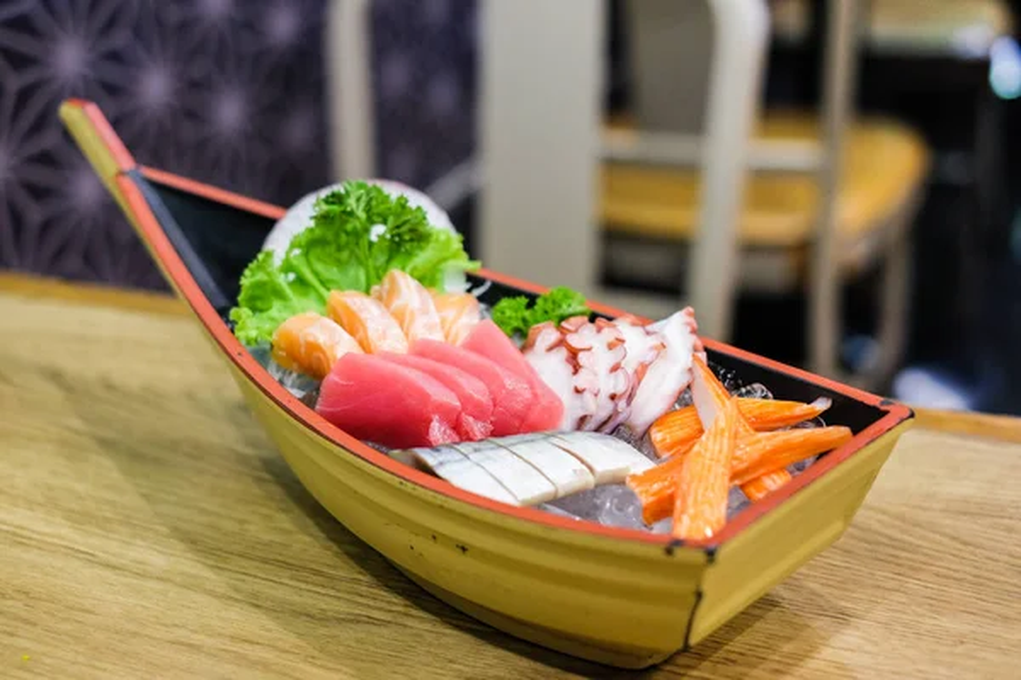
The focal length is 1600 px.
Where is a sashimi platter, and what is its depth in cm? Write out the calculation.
Location: (509, 413)
Edges: (67, 128), (809, 556)
Apparent size = sqrt((809 - 67)^2 + (556 - 128)^2) = 857 px
Physical size ≈ 34.6 cm
Distance = focal length * physical size / apparent size = 1600 * 34.6 / 857 = 64.6 cm
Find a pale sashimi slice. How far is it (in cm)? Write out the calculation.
Location: (458, 471)
Edges: (393, 453), (519, 504)
Apparent size = sqrt((519 - 393)^2 + (504 - 453)^2) = 136 px
Physical size ≈ 5.0 cm
Distance = focal length * physical size / apparent size = 1600 * 5.0 / 136 = 58.8 cm
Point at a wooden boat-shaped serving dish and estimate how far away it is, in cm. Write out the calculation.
Location: (490, 536)
Edges: (62, 114), (763, 590)
Apparent size = sqrt((763 - 62)^2 + (590 - 114)^2) = 847 px
Physical size ≈ 31.3 cm
Distance = focal length * physical size / apparent size = 1600 * 31.3 / 847 = 59.1 cm
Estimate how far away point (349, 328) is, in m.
0.71
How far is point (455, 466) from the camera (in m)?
0.59
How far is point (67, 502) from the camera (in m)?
0.74
